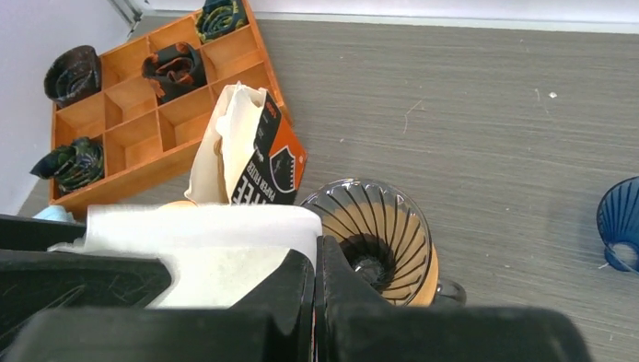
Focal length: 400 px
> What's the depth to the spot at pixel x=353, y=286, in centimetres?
9.2 cm.
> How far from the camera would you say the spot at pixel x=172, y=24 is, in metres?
0.650 m.
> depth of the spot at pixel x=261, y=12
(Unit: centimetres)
69.2 cm.
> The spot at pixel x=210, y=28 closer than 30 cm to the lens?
No.
